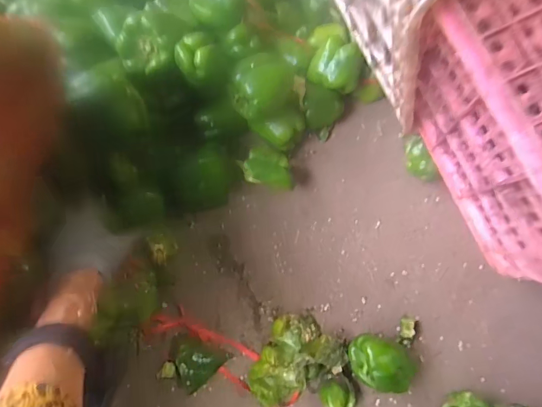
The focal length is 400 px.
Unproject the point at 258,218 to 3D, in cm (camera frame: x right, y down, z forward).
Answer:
(-2.1, 2.3, 65.6)

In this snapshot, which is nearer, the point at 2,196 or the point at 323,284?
the point at 2,196

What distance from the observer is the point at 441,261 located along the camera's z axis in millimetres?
650

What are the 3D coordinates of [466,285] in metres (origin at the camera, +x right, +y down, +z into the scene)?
(0.308, 0.128, 0.634)

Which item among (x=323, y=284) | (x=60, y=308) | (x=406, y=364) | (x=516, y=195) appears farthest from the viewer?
(x=323, y=284)

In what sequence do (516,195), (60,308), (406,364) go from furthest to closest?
(406,364)
(516,195)
(60,308)

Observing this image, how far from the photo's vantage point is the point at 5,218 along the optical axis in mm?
370

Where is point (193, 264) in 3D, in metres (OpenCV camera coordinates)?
(-0.120, 0.094, 0.626)

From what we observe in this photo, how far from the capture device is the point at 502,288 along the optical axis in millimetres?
625

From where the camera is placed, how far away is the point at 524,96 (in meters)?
0.334

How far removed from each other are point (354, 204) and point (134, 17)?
0.448m

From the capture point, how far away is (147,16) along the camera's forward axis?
526mm

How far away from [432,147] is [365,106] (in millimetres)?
181

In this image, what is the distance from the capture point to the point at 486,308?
621mm

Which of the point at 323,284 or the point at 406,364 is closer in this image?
the point at 406,364

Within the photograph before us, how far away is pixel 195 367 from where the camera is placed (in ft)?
1.851

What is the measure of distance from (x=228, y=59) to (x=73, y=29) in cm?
27.7

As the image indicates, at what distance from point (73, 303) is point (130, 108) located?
0.298 m

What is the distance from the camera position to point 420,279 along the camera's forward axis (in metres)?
0.641

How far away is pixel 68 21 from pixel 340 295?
2.090 feet

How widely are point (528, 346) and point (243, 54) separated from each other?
24.86 inches

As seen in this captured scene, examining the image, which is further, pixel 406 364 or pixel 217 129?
pixel 217 129

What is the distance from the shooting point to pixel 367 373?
539mm
